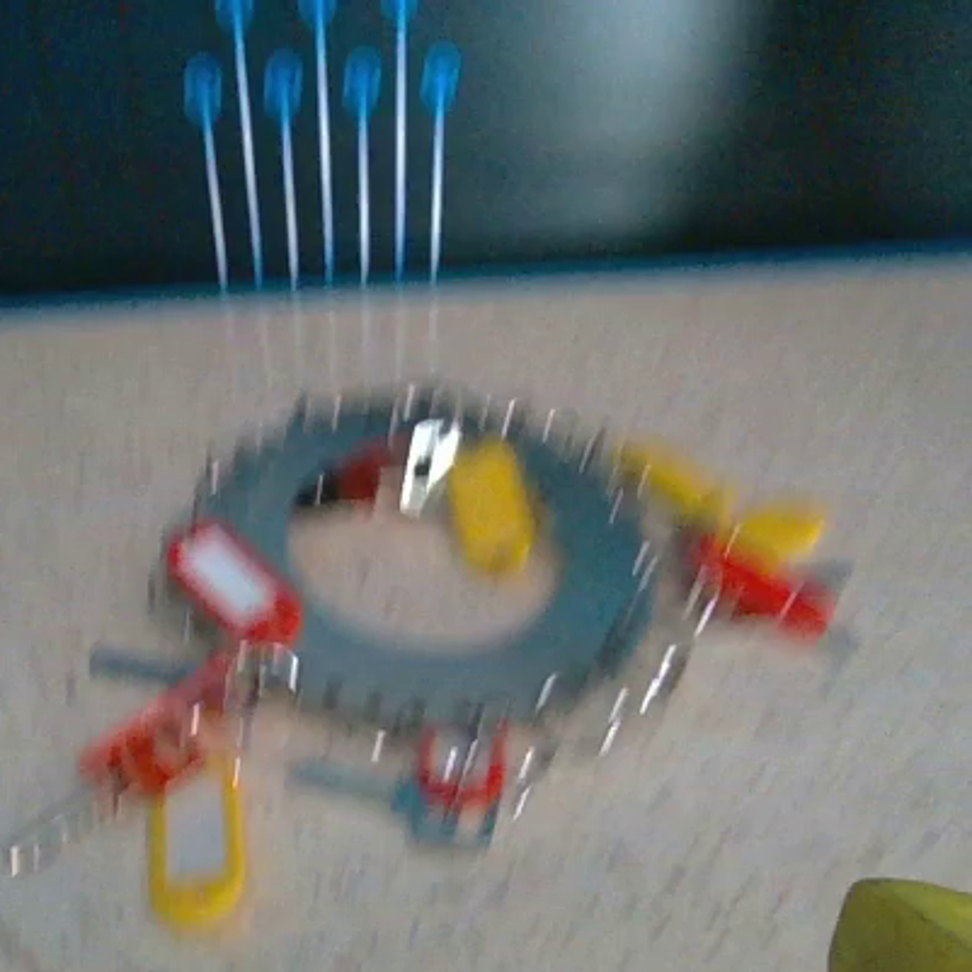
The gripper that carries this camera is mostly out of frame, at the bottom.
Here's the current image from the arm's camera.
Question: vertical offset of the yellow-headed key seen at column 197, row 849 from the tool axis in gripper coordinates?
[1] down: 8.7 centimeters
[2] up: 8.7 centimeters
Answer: 1

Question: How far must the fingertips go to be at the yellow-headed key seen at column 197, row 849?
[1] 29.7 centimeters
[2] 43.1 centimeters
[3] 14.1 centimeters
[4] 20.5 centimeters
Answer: 3

